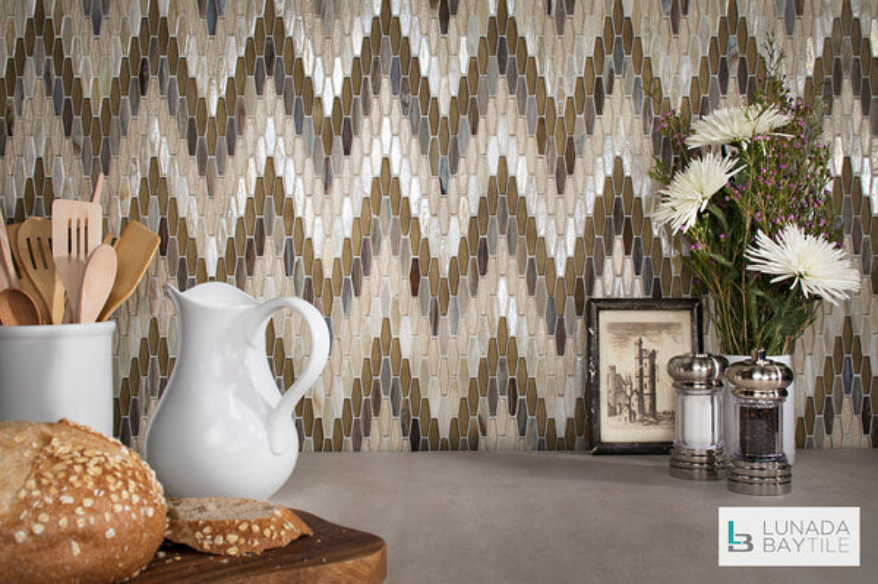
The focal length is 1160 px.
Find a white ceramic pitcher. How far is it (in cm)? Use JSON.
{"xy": [229, 397], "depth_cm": 113.4}
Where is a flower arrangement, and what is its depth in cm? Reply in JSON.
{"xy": [755, 215], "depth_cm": 129.4}
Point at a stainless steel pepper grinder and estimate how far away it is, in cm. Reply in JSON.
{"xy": [760, 426], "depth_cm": 119.3}
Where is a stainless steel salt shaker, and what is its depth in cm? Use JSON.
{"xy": [698, 416], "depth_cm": 125.5}
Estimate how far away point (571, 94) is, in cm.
138.4
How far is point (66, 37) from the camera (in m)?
1.377
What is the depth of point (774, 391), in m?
1.191
